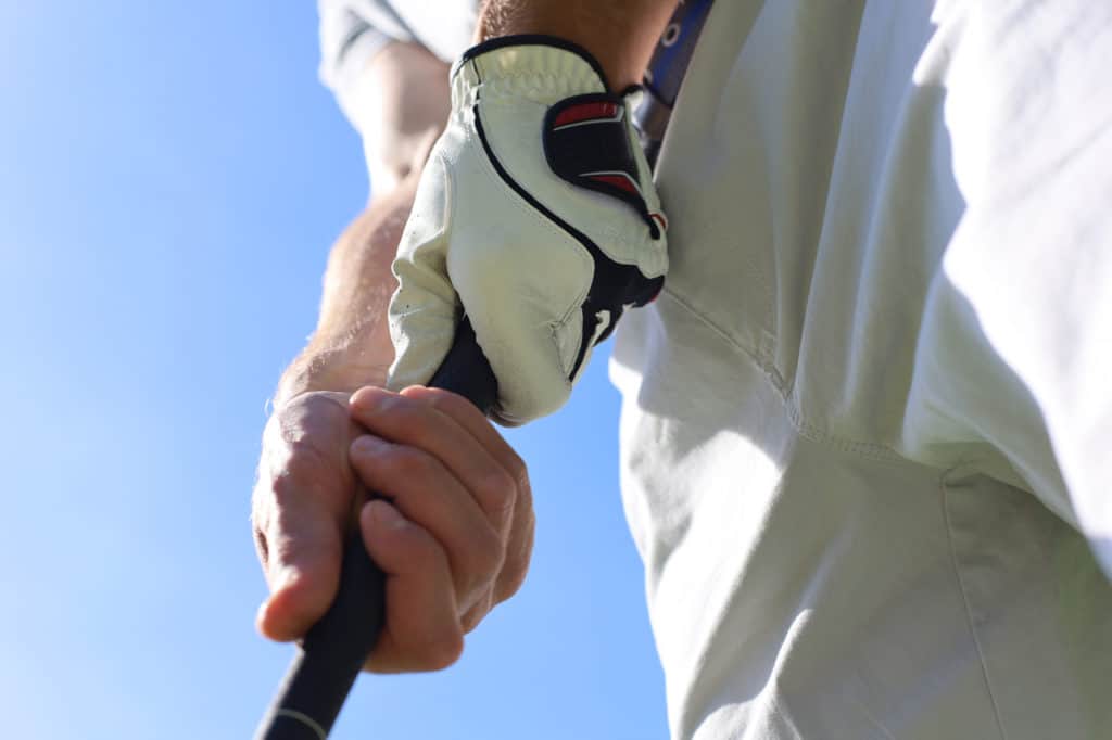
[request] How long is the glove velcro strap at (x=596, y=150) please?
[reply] ~6.5 centimeters
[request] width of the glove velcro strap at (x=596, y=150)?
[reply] ~3.2 centimeters
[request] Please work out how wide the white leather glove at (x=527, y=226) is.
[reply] ~9.6 centimeters
